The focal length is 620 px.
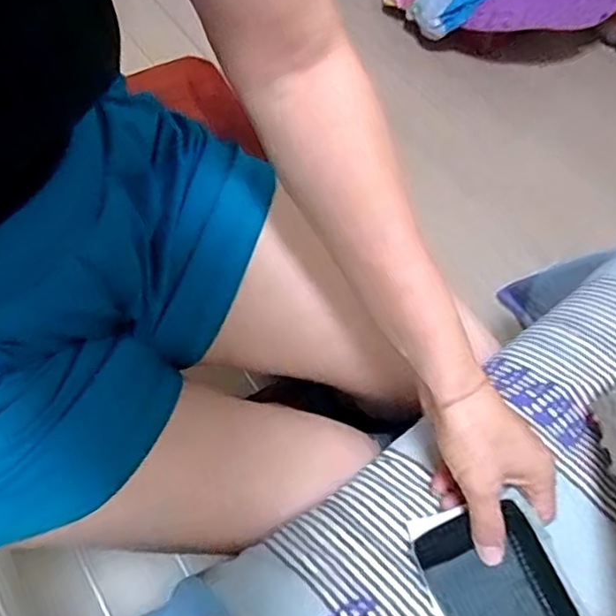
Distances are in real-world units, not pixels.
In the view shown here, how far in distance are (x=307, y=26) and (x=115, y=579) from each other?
2.781 feet

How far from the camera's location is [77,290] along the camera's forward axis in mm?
410

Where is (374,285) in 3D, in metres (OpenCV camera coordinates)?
(0.039, -0.017, 0.381)

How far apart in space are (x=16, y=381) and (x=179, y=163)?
0.205 m

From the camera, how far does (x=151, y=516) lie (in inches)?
18.48

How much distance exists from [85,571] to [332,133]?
806 mm

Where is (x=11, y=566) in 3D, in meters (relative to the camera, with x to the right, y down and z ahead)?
(-0.422, 0.355, 0.905)

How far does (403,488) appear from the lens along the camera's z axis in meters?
0.468

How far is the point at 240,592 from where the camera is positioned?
0.440 metres

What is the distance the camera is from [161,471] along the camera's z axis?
48.1cm

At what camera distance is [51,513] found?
1.415 feet

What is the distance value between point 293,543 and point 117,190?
276 mm

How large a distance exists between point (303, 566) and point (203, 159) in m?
0.312

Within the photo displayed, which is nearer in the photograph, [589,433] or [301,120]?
[301,120]

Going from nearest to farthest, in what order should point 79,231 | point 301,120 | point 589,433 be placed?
point 301,120 → point 79,231 → point 589,433

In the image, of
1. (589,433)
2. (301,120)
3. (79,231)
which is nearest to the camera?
(301,120)

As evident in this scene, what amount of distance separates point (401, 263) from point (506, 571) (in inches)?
7.91

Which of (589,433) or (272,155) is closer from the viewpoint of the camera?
(272,155)

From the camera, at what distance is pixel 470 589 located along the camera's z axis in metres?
0.412

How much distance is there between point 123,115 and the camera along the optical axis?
45.2cm

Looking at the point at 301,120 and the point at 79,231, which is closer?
the point at 301,120

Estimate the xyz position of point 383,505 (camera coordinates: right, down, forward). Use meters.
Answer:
(0.050, 0.133, 0.463)

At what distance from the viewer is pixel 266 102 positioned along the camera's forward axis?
0.352 meters
